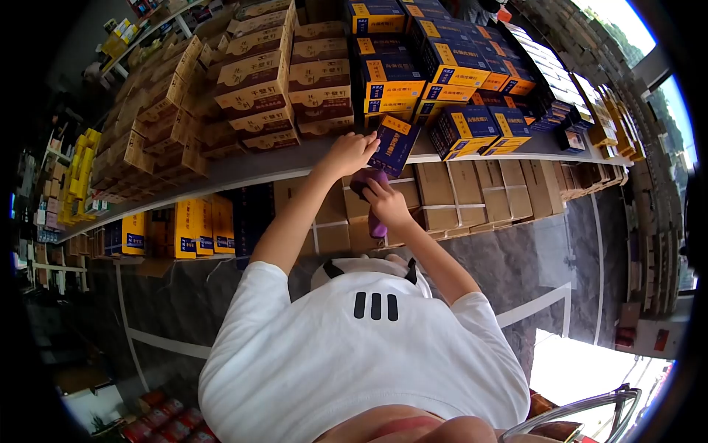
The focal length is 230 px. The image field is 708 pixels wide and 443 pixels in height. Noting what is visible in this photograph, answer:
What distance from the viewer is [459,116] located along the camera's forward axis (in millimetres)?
443

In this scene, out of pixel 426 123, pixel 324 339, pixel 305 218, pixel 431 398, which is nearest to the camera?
pixel 431 398

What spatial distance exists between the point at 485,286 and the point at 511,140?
152.8 centimetres

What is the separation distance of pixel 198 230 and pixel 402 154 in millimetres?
1139

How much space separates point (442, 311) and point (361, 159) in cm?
30.3

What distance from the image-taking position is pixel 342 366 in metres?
0.20

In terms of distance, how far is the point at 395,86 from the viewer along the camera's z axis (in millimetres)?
404

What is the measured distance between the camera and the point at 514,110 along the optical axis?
0.46 metres

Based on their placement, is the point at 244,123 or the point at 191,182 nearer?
the point at 244,123

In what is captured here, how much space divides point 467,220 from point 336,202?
513mm

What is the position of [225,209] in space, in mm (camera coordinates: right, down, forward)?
(-912, -75, 1361)

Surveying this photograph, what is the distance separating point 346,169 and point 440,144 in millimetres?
272

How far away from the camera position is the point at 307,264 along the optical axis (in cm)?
153.0

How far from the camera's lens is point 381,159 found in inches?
19.35

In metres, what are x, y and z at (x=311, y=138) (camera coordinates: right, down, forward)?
(-0.119, -0.209, 0.540)

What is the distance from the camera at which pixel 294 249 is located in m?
0.40

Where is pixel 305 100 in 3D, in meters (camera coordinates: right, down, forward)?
(-0.116, -0.261, 0.431)

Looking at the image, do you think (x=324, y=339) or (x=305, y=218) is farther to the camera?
(x=305, y=218)

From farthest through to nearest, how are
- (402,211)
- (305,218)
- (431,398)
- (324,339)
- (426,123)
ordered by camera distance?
(426,123)
(402,211)
(305,218)
(324,339)
(431,398)

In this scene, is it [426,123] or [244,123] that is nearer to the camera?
[244,123]

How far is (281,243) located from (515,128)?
2.017 ft

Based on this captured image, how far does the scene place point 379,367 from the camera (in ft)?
0.66

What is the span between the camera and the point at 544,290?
155.4 centimetres
